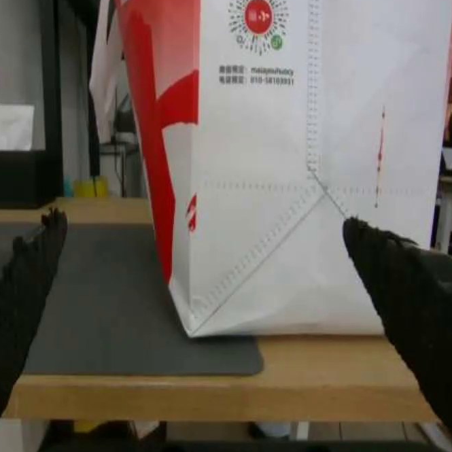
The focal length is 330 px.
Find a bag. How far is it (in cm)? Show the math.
Position in the image: (291, 150)
Endpoints: (143, 158), (440, 158)
Size in pixels = 440 − 143 = 297 px
Real size ≈ 24.9 cm
Depth = focal length × real size / size in pixels = 330 × 24.9 / 297 = 27.7 cm
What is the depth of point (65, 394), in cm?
24.3
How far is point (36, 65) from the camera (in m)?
0.99
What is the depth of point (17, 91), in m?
0.90
